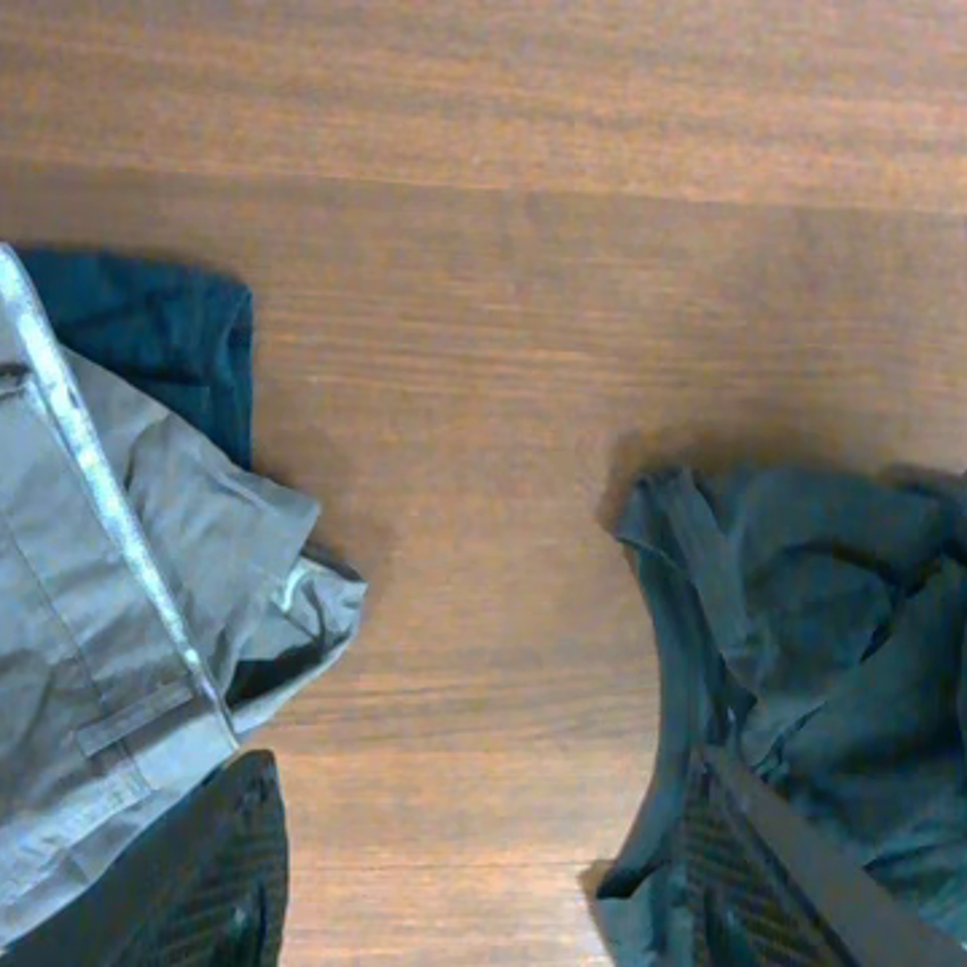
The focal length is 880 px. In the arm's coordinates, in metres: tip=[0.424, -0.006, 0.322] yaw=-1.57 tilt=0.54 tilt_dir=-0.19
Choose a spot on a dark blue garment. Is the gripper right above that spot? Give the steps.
Dark blue garment: at (151, 318)
Going straight down, the gripper lands at: (409, 602)
Error right in the image ≈ -0.122 m
Error up in the image ≈ 0.130 m
Image right, in the arm's axes = (cos(yaw), sin(yaw)) = (cos(-1.57), sin(-1.57)) = (0.001, -1.000)
Image up, in the arm's axes = (-sin(yaw), cos(yaw)) = (1.000, 0.001)
Move = error right × image right + error up × image up = -0.122 × (0.001, -1.000) + 0.130 × (1.000, 0.001) = (0.130, 0.122) m
New position = tip + move = (0.424, -0.006) + (0.130, 0.122) = (0.554, 0.116) m
Distance to move = √(0.130² + 0.122²) = 0.178 m
Lined up (within 0.02 m)? 0.178 ≥ 0.02, so no
